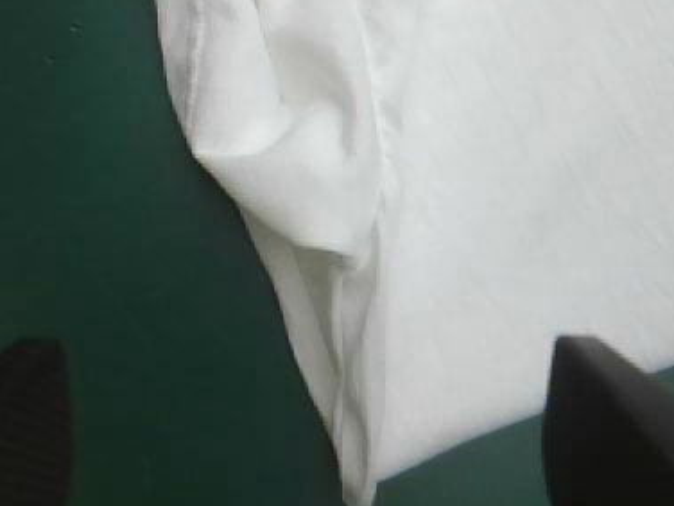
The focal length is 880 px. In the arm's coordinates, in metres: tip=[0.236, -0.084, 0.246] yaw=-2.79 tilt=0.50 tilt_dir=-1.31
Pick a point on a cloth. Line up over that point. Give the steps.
Cloth: at (526, 49)
Where the gripper would land: (288, 336)
Offset right in the image ~ 0.085 m
Offset up in the image ~ 0.095 m
Image right, in the arm's axes = (cos(yaw), sin(yaw)) = (cos(-2.79), sin(-2.79)) = (-0.939, -0.344)
Image up, in the arm's axes = (-sin(yaw), cos(yaw)) = (0.344, -0.939)
Move = offset right * image right + offset up * image up = 0.085 * (-0.939, -0.344) + 0.095 * (0.344, -0.939) = (-0.047, -0.118) m
Target = tip + move = (0.236, -0.084) + (-0.047, -0.118) = (0.189, -0.202) m
Distance to move = sqrt((-0.047)**2 + (-0.118)**2) = 0.127 m
Lined up to begin with (within 0.02 m)? 0.127 >= 0.02, so no
